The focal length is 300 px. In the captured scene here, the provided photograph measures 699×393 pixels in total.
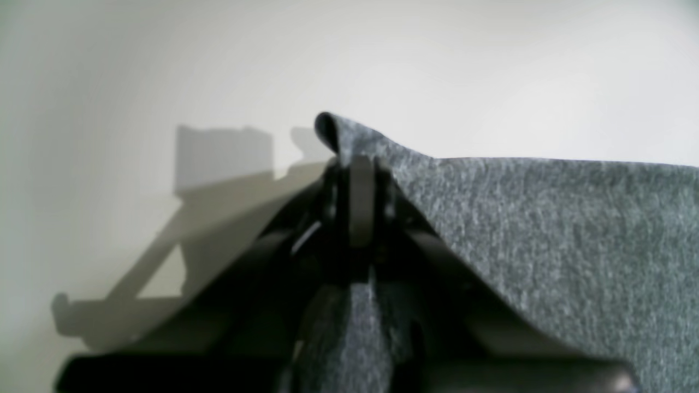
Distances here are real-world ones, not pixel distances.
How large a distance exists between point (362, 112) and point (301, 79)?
0.037 meters

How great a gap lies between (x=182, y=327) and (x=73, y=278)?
11.6 cm

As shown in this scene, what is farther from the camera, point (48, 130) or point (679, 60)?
point (679, 60)

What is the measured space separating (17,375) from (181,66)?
151 millimetres

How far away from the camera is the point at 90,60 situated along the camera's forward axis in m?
0.149

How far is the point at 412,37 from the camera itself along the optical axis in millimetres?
171

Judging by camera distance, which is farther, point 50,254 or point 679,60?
point 679,60

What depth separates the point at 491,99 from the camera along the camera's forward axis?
0.166 meters

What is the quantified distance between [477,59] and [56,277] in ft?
0.768

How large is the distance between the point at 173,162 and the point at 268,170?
45 mm

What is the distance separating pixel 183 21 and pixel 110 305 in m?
0.147

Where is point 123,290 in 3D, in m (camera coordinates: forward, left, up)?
(0.126, 0.100, -0.039)

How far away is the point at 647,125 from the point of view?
0.563 feet

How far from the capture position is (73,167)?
0.136 meters

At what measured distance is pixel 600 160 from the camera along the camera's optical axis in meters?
0.160

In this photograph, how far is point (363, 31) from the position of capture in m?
0.168

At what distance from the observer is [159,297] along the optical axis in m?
0.127

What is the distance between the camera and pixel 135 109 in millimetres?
146

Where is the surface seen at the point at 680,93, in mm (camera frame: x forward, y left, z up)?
(180, -203, 66)

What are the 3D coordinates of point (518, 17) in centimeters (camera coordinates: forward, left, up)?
(18.1, -10.1, 11.3)
